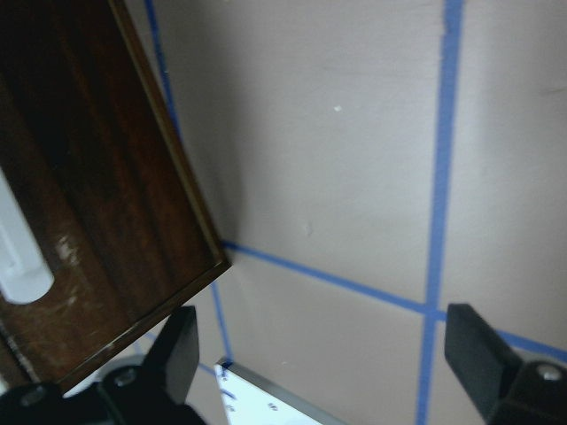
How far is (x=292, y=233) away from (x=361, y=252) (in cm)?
6.5

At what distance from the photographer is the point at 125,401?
9.0 cm

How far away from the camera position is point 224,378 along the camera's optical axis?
0.532 m

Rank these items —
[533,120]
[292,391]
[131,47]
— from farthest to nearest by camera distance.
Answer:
1. [292,391]
2. [131,47]
3. [533,120]

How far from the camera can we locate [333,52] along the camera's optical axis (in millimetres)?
263

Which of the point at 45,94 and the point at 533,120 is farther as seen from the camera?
the point at 45,94

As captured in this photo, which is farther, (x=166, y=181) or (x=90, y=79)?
(x=166, y=181)

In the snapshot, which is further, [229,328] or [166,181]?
[229,328]

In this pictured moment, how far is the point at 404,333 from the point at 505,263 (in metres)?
0.109

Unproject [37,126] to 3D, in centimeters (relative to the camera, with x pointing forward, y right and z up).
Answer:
(29.1, -17.8, 6.0)

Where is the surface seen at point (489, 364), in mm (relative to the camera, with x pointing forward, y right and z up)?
(110, 53, -41)

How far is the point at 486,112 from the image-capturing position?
0.744 feet

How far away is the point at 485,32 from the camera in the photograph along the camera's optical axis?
0.691 ft

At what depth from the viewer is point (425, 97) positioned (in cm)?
24.2

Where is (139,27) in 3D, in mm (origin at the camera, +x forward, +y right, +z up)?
(349, -127, 155)

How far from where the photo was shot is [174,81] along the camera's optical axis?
1.165 feet

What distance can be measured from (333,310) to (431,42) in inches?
9.25

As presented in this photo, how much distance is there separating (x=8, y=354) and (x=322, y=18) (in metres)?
0.299

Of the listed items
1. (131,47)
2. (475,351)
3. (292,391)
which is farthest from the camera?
(292,391)

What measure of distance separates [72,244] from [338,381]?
0.276m

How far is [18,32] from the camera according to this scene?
0.929 ft

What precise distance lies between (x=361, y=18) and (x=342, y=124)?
67 millimetres

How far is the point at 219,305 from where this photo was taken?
480 millimetres
